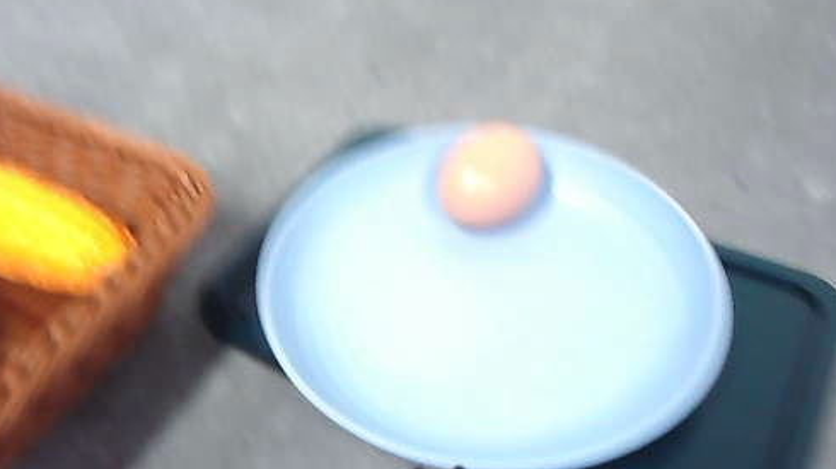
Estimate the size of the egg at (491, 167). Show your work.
Physical span: about 5.1 cm
Edges: (491, 123), (491, 227)
Apparent span = 227 - 123 = 104 px
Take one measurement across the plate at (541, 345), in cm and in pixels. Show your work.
Physical span: about 19.8 cm
Edges: (256, 284), (730, 317)
Apparent span = sqrt((730 - 256)^2 + (317 - 284)^2) = 475 px
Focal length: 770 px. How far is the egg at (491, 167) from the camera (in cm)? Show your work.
Distance from the camera = focal length * physical span / apparent span = 770 * 5.1 / 104 = 37.8 cm
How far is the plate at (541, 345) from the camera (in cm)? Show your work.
Distance from the camera = focal length * physical span / apparent span = 770 * 19.8 / 475 = 32.1 cm
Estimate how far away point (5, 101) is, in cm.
36.2
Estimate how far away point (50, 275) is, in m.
0.331
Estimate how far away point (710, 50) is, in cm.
50.5
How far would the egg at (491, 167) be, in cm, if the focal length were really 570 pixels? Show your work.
Distance from the camera = focal length * physical span / apparent span = 570 * 5.1 / 104 = 28.0 cm
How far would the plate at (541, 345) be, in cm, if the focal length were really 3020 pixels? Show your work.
Distance from the camera = focal length * physical span / apparent span = 3020 * 19.8 / 475 = 125.9 cm
